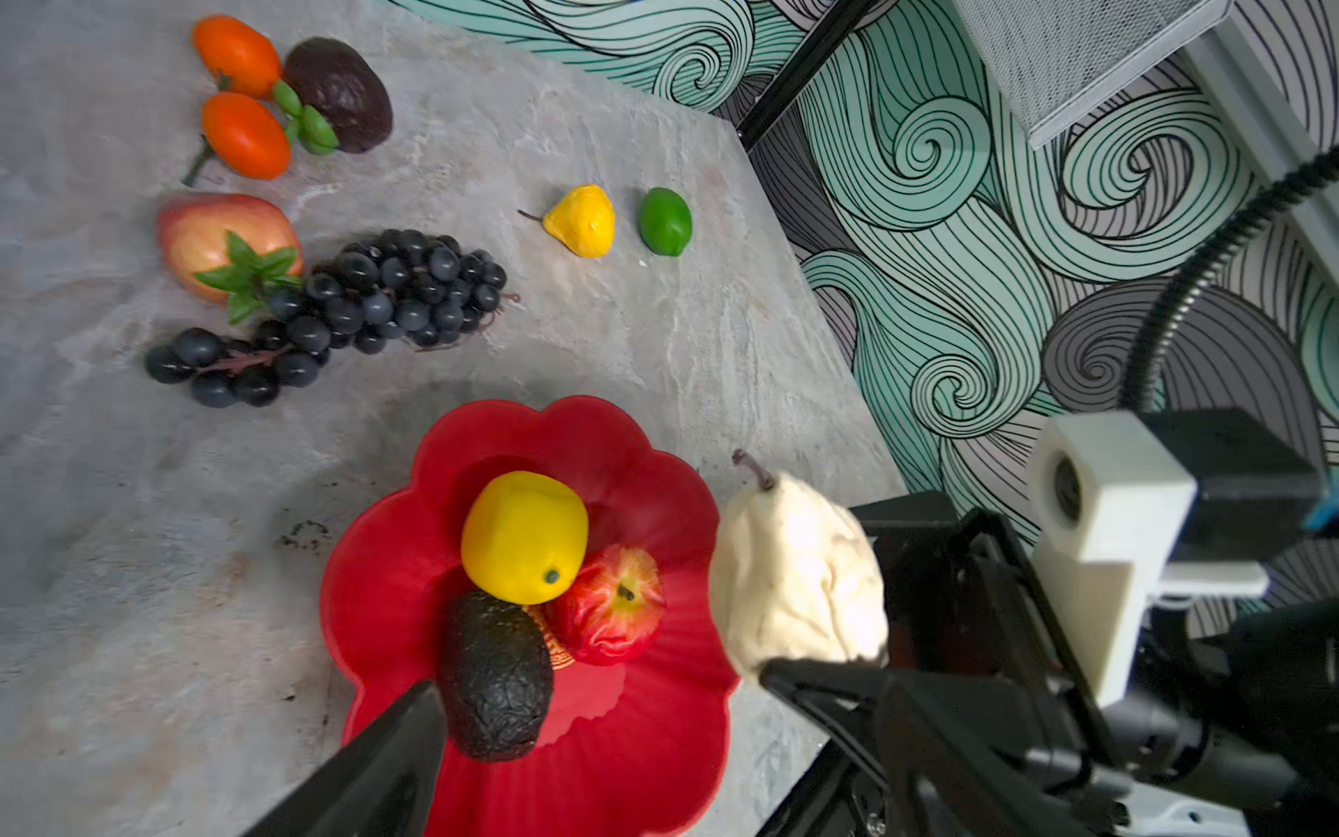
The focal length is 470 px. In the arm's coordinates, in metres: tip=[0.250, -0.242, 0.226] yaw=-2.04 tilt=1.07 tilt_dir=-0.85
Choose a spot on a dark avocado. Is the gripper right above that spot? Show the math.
Dark avocado: pixel (496, 674)
Going straight down, the gripper lands at: (426, 702)
Offset right in the picture ≈ 0.019 m
Offset up in the picture ≈ 0.011 m
Picture right, in the arm's axes = (cos(yaw), sin(yaw)) = (cos(-2.04), sin(-2.04)) = (-0.452, -0.892)
Picture up, in the arm's axes = (-sin(yaw), cos(yaw)) = (0.892, -0.452)
Move = offset right × picture right + offset up × picture up = 0.019 × (-0.452, -0.892) + 0.011 × (0.892, -0.452) = (0.001, -0.022) m
Goal = tip + move = (0.250, -0.242) + (0.001, -0.022) = (0.251, -0.264) m
Distance to move = √(0.001² + (-0.022)²) = 0.022 m
Lined up (within 0.02 m)? 0.022 ≥ 0.02, so no
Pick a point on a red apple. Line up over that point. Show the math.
Red apple: pixel (612, 605)
Going straight down, the gripper lands at: (426, 702)
Offset right in the picture ≈ 0.076 m
Offset up in the picture ≈ 0.043 m
Picture right, in the arm's axes = (cos(yaw), sin(yaw)) = (cos(-2.04), sin(-2.04)) = (-0.452, -0.892)
Picture up, in the arm's axes = (-sin(yaw), cos(yaw)) = (0.892, -0.452)
Move = offset right × picture right + offset up × picture up = 0.076 × (-0.452, -0.892) + 0.043 × (0.892, -0.452) = (0.004, -0.087) m
Goal = tip + move = (0.250, -0.242) + (0.004, -0.087) = (0.254, -0.329) m
Distance to move = √(0.004² + (-0.087)²) = 0.087 m
Lined up before the move (within 0.02 m)? 0.087 ≥ 0.02, so no
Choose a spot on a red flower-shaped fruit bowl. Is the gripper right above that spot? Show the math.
Red flower-shaped fruit bowl: pixel (637, 731)
Going straight down, the gripper lands at: (426, 702)
Offset right in the picture ≈ 0.124 m
Offset up in the picture ≈ -0.017 m
Picture right, in the arm's axes = (cos(yaw), sin(yaw)) = (cos(-2.04), sin(-2.04)) = (-0.452, -0.892)
Picture up, in the arm's axes = (-sin(yaw), cos(yaw)) = (0.892, -0.452)
Move = offset right × picture right + offset up × picture up = 0.124 × (-0.452, -0.892) + (-0.017) × (0.892, -0.452) = (-0.071, -0.103) m
Goal = tip + move = (0.250, -0.242) + (-0.071, -0.103) = (0.179, -0.345) m
Distance to move = √((-0.071)² + (-0.103)²) = 0.125 m
Lined up (within 0.02 m)? 0.125 ≥ 0.02, so no
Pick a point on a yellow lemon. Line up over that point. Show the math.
Yellow lemon: pixel (525, 536)
Going straight down, the gripper lands at: (426, 702)
Offset right in the picture ≈ 0.019 m
Offset up in the picture ≈ 0.070 m
Picture right, in the arm's axes = (cos(yaw), sin(yaw)) = (cos(-2.04), sin(-2.04)) = (-0.452, -0.892)
Picture up, in the arm's axes = (-sin(yaw), cos(yaw)) = (0.892, -0.452)
Move = offset right × picture right + offset up × picture up = 0.019 × (-0.452, -0.892) + 0.070 × (0.892, -0.452) = (0.054, -0.049) m
Goal = tip + move = (0.250, -0.242) + (0.054, -0.049) = (0.304, -0.291) m
Distance to move = √(0.054² + (-0.049)²) = 0.073 m
Lined up before the move (within 0.02 m)? 0.073 ≥ 0.02, so no
